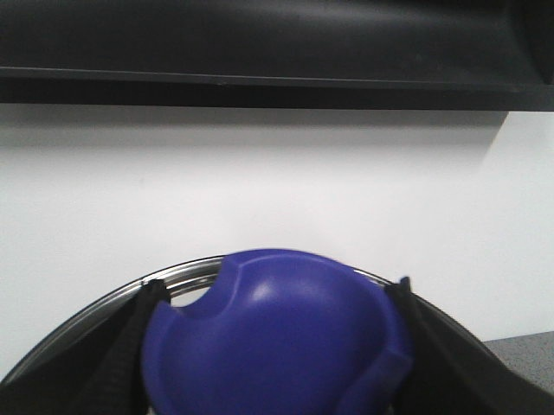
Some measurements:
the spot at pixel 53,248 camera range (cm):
36.6
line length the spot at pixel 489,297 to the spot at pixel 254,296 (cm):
48.3
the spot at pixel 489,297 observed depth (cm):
50.7
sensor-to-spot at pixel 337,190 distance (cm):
41.7
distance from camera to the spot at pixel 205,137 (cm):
37.0
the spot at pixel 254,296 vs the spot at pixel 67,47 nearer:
spot at pixel 254,296
